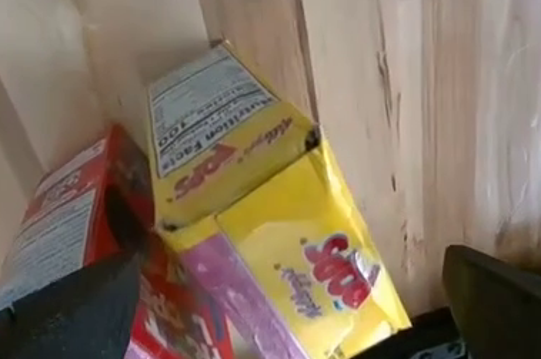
lateral correction for the red box at [73, 227]: left
the yellow box at [266, 200] in-plane end effector correction: left 0.008 m, up 0.018 m
the red box at [73, 227] forward separation from the jaw tips along the tool axis: 0.029 m
